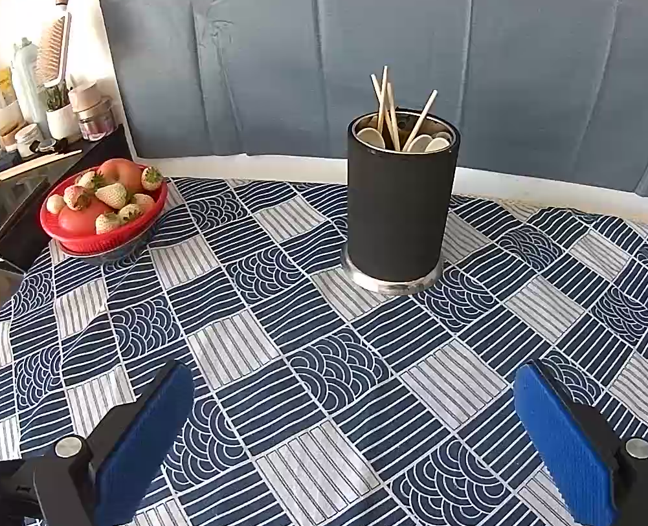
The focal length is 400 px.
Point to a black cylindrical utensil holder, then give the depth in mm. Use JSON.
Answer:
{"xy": [400, 209], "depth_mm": 355}

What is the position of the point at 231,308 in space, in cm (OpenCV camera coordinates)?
(-9.8, 4.9, 41.4)

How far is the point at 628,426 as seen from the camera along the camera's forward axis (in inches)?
10.73

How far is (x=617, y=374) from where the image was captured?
316mm

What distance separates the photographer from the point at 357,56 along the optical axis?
0.502 metres

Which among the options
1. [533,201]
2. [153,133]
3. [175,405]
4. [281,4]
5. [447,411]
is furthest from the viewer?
[153,133]

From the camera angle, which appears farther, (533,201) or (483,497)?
(533,201)

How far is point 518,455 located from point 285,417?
201 millimetres

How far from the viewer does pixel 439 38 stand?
1.498 ft

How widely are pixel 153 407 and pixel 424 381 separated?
297 millimetres

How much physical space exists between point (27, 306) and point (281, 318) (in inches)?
13.89

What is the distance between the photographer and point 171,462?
0.289 m

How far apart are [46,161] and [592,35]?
89.7 cm

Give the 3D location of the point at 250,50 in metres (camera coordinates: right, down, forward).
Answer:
(-0.112, -0.312, 0.522)

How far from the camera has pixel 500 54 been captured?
0.450 m

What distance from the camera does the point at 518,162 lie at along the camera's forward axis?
0.556 metres

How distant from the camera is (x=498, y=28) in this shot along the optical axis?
0.426 meters

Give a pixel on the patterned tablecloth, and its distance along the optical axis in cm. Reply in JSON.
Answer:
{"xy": [327, 393], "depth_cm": 33.9}

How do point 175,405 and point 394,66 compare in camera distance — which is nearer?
point 175,405
